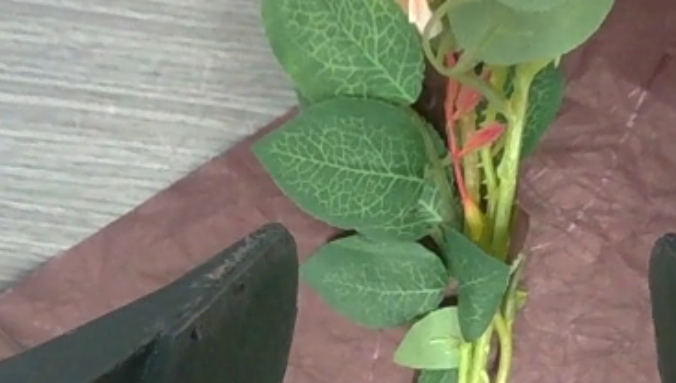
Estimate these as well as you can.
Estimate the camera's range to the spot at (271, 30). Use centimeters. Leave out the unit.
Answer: 19.5
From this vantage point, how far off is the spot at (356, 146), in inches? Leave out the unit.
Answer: 7.6
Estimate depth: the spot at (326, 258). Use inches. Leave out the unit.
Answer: 8.9
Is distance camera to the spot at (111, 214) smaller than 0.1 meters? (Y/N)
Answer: N
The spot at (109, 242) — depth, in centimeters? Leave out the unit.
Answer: 24.1
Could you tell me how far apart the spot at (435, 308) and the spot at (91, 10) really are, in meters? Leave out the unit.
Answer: 0.121
